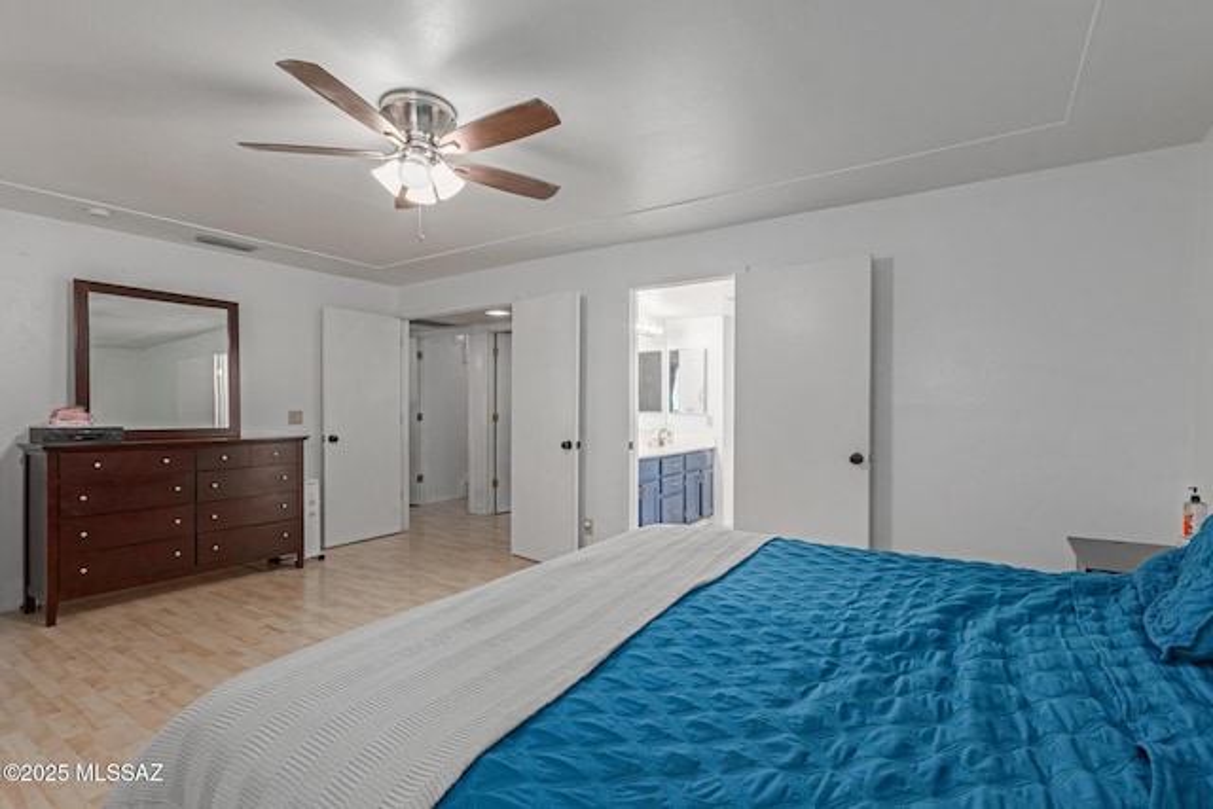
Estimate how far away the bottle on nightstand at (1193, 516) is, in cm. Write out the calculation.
Edges: (1191, 486), (1190, 538)
Actual size ≈ 21.0 cm
Apparent size = √((1191 − 1190)² + (538 − 486)²) = 52 px
Focal length ≈ 580 px
Distance from the camera = focal length × actual size ÷ apparent size = 580 × 21.0 ÷ 52 = 234.2 cm
